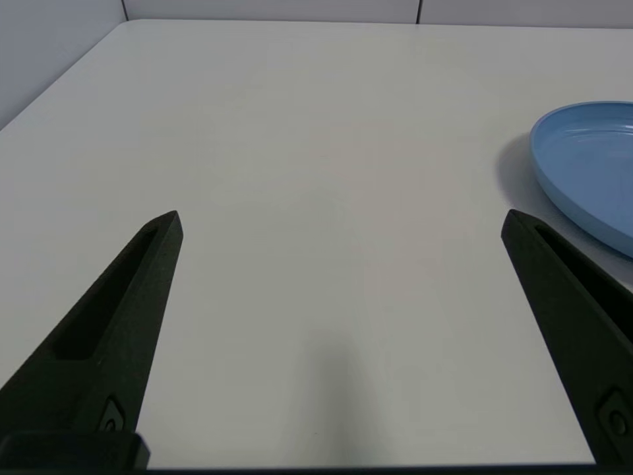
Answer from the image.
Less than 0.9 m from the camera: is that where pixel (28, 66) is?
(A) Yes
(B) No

(A)

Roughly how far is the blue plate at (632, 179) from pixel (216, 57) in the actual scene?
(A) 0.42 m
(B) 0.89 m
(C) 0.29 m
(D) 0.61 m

(A)

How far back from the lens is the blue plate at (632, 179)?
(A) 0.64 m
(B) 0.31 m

(B)

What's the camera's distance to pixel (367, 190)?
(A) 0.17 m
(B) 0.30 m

(B)

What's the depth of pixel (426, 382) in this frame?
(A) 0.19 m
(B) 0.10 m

(A)

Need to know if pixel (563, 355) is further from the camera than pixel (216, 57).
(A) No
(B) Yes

(A)

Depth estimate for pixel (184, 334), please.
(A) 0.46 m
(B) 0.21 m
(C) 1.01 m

(B)

